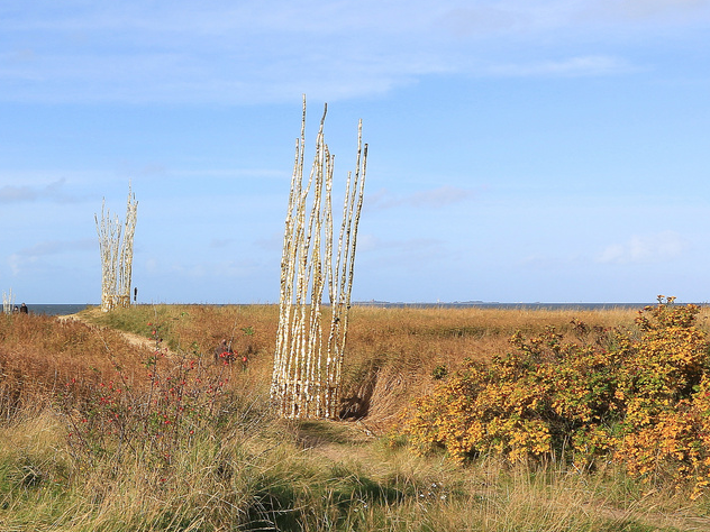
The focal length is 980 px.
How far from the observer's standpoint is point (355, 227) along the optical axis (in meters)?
12.8

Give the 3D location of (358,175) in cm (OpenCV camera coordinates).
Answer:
(0, -113, 1256)

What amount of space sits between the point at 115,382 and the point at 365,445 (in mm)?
2906

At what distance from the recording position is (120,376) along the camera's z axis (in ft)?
31.4

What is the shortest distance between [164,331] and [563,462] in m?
14.2

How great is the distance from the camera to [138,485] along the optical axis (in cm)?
573

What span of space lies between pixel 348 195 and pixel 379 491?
18.9ft

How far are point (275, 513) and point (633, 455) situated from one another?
4.07m

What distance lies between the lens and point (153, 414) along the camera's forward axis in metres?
7.55

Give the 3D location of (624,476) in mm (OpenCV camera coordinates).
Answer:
(2271, 1842, 9149)

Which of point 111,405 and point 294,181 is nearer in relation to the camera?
point 111,405

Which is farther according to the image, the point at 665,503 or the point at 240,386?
the point at 240,386

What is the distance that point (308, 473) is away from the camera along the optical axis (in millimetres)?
7436

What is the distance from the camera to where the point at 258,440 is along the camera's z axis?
835 centimetres

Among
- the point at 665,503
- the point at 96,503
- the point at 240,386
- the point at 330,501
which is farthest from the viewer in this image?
the point at 240,386

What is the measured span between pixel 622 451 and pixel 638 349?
1.43m

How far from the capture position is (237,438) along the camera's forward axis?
25.6ft

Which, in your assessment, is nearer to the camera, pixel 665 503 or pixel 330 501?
pixel 330 501

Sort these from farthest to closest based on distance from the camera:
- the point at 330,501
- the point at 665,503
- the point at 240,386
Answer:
the point at 240,386
the point at 665,503
the point at 330,501

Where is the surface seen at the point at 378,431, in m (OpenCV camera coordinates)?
(0.22, 1.99, 11.98)

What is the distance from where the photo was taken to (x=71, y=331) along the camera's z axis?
64.5 ft

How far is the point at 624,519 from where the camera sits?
6.87 metres

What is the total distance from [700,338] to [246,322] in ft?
43.3
